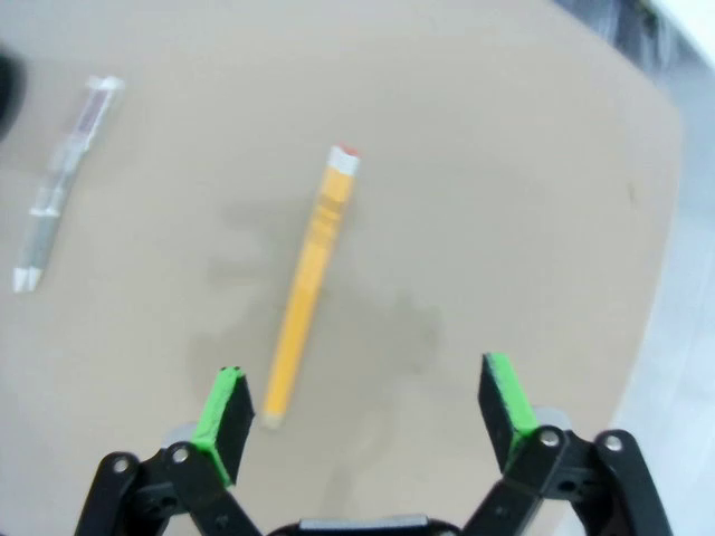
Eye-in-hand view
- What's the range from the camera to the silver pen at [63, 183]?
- It's roughly 7.7 inches from the lens.
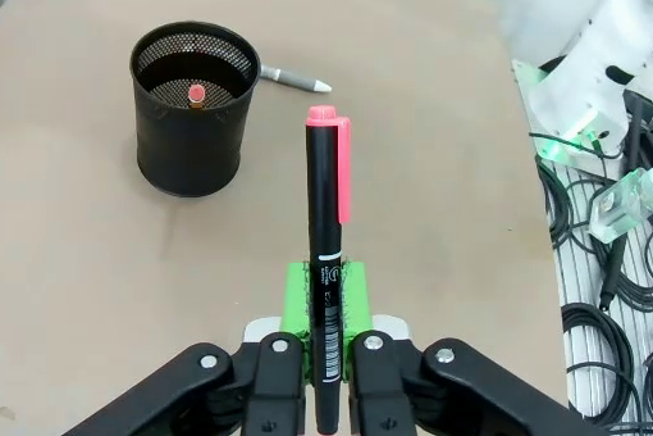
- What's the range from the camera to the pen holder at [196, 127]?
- It's roughly 10.5 inches from the lens.
